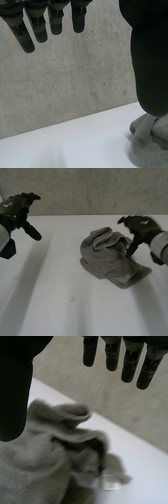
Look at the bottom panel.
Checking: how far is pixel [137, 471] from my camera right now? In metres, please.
Seen from the camera, pixel [137, 471] lies at a depth of 0.430 metres.
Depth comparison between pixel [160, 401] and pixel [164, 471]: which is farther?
Checking pixel [160, 401] against pixel [164, 471], the farther from the camera turns out to be pixel [160, 401].
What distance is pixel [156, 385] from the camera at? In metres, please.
Pixel [156, 385] is at a depth of 0.555 metres.
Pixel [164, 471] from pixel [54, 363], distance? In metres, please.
The distance separating pixel [164, 471] and pixel [54, 363] is roughly 0.740 metres.
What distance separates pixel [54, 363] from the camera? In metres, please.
Relative to the camera, pixel [54, 363] sits at a depth of 0.779 metres.
